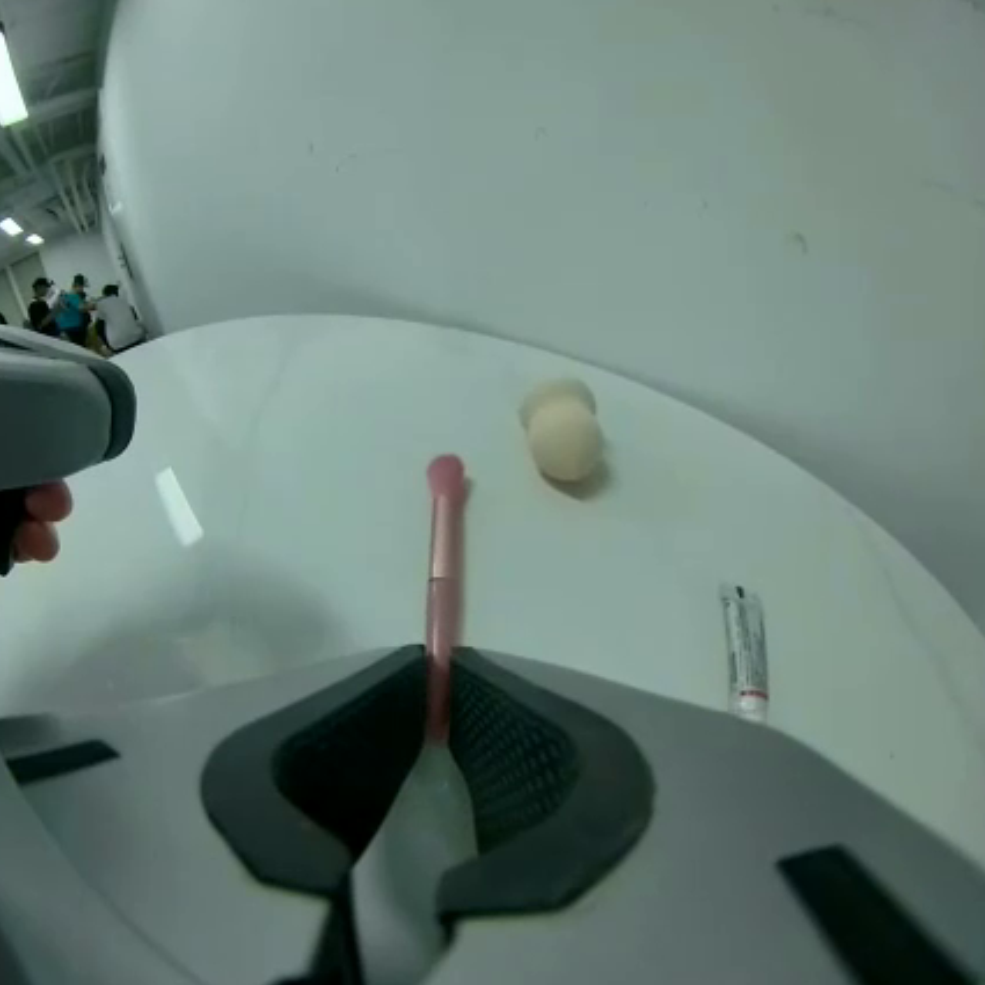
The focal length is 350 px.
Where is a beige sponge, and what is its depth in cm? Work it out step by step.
Pixel: (564, 434)
Edge pixels: (549, 383), (580, 486)
Apparent size = √((580 - 549)² + (486 - 383)²) = 108 px
True size ≈ 5.2 cm
Depth = focal length · true size / apparent size = 350 · 5.2 / 108 = 16.9 cm
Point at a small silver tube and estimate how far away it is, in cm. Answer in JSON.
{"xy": [742, 652], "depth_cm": 10.5}
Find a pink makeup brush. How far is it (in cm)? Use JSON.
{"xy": [443, 557], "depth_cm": 14.6}
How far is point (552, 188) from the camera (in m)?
0.20
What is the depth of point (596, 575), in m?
0.14
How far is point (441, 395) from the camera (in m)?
0.24
